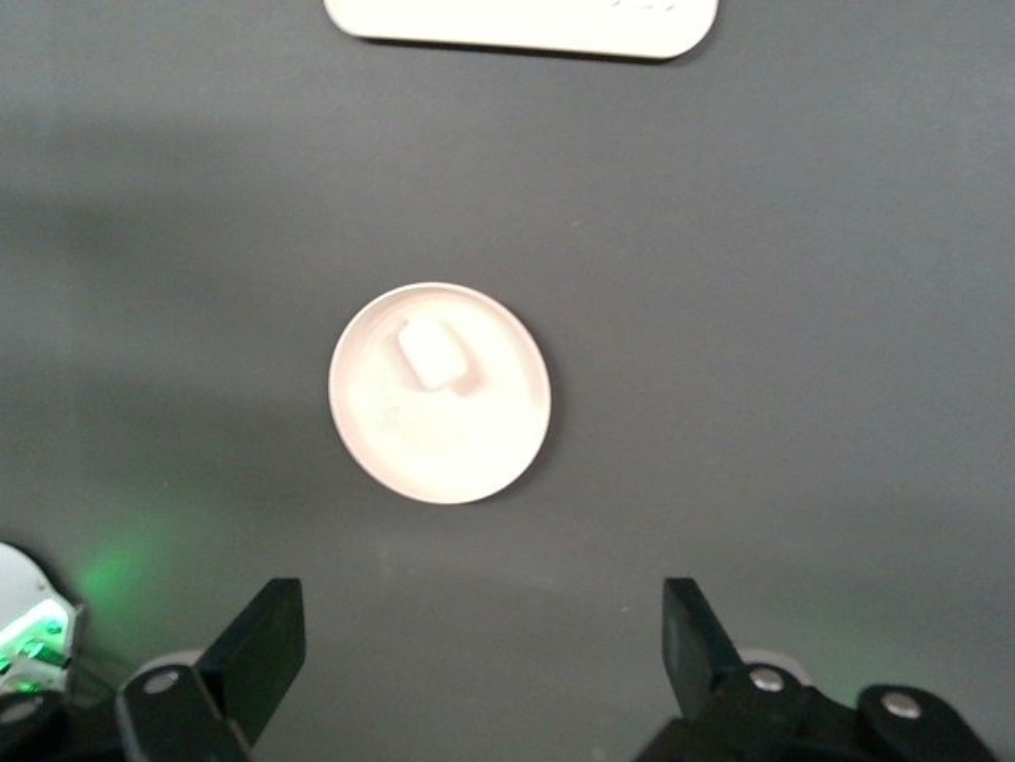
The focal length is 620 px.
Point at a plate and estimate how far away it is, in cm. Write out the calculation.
Pixel: (476, 445)
Opposite edges: (329, 393), (551, 393)
Size in pixels = 551 - 329 = 222 px
Real size ≈ 19.8 cm
Depth = focal length * real size / size in pixels = 620 * 19.8 / 222 = 55.3 cm
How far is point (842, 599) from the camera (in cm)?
54.2
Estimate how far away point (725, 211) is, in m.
0.486
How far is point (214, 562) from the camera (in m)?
0.638
